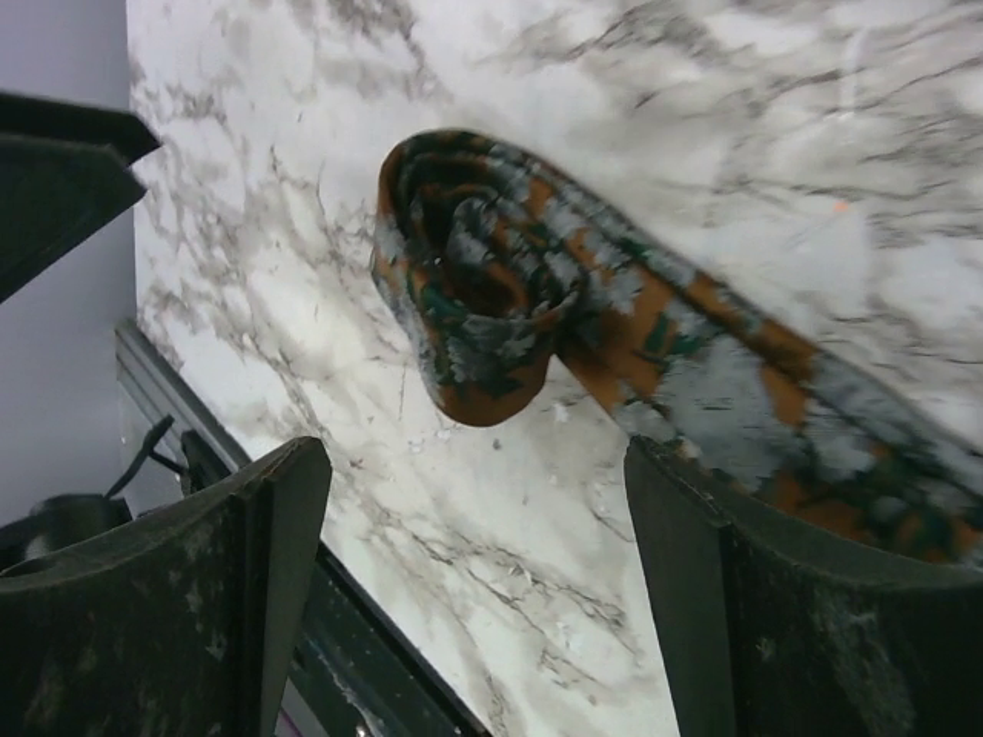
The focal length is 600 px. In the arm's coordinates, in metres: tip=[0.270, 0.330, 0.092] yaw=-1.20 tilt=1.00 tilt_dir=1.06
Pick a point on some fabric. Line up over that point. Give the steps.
Fabric: pixel (507, 269)
Spot straight below the gripper: (624, 406)
Offset right in the image ≈ -0.034 m
Offset up in the image ≈ 0.044 m
Image right, in the arm's axes = (cos(yaw), sin(yaw)) = (cos(-1.20), sin(-1.20)) = (0.362, -0.932)
Image up, in the arm's axes = (-sin(yaw), cos(yaw)) = (0.932, 0.362)
Move = offset right × image right + offset up × image up = -0.034 × (0.362, -0.932) + 0.044 × (0.932, 0.362) = (0.029, 0.048) m
Target = tip + move = (0.270, 0.330) + (0.029, 0.048) = (0.299, 0.378) m
Length of the move = √(0.029² + 0.048²) = 0.056 m
Lined up before moving (within 0.02 m)? 0.056 ≥ 0.02, so no
